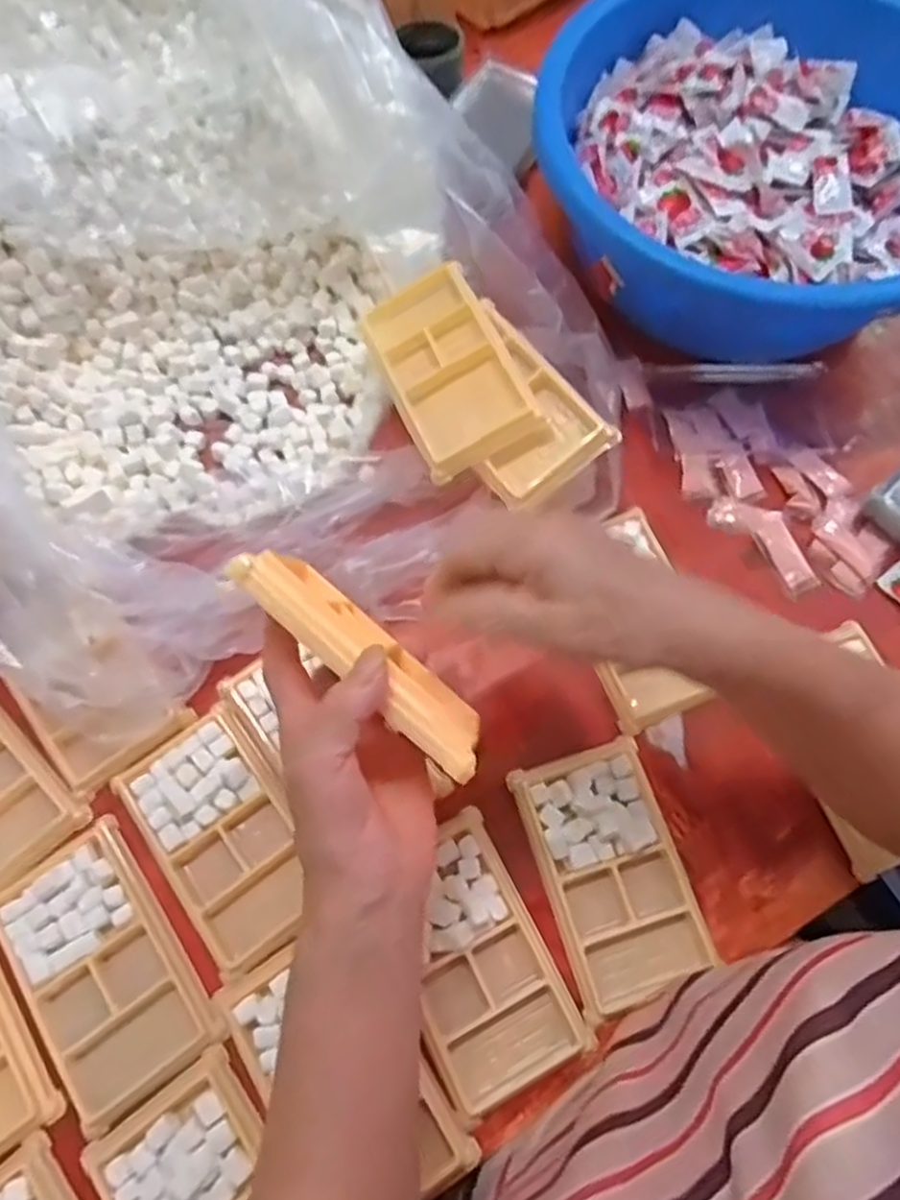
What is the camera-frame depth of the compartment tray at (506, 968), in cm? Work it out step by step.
Opposite edges: (440, 825), (560, 1066)
Real size parallel to the image plane: about 14.6 cm
Size in pixels = sqrt((560 - 440)^2 + (1066 - 825)^2) = 269 px
Focal length: about 720 px
Depth = focal length * real size / size in pixels = 720 * 14.6 / 269 = 39.1 cm
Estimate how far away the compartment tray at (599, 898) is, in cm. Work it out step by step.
Opposite edges: (574, 754), (655, 994)
Real size parallel to the image plane: about 14.3 cm
Size in pixels = sqrt((655 - 574)^2 + (994 - 754)^2) = 253 px
Depth = focal length * real size / size in pixels = 720 * 14.3 / 253 = 40.7 cm
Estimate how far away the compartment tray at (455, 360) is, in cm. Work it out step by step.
Opposite edges: (401, 289), (493, 456)
Real size parallel to the image plane: about 12.3 cm
Size in pixels = sqrt((493 - 401)^2 + (456 - 289)^2) = 191 px
Depth = focal length * real size / size in pixels = 720 * 12.3 / 191 = 46.4 cm
